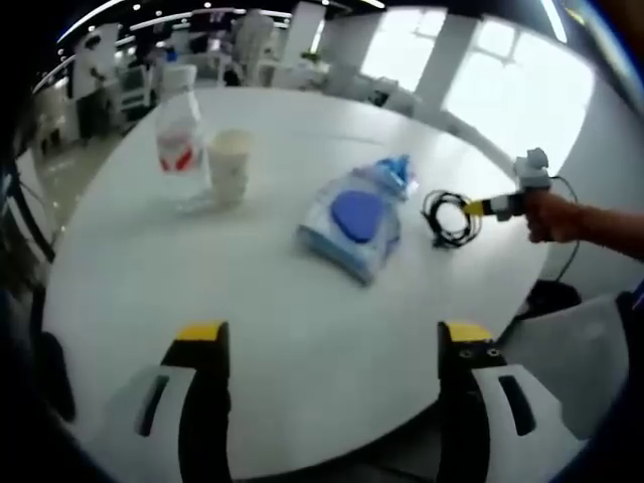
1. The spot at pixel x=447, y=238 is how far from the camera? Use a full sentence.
Relative to the camera, the spot at pixel x=447, y=238 sits at a depth of 0.316 m.
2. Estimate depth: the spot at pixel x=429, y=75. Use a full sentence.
The spot at pixel x=429, y=75 has a depth from the camera of 2.116 m.
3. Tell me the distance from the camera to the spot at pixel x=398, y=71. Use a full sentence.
The distance between the lens and the spot at pixel x=398, y=71 is 2.627 m.
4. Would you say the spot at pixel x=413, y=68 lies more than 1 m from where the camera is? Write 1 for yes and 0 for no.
1
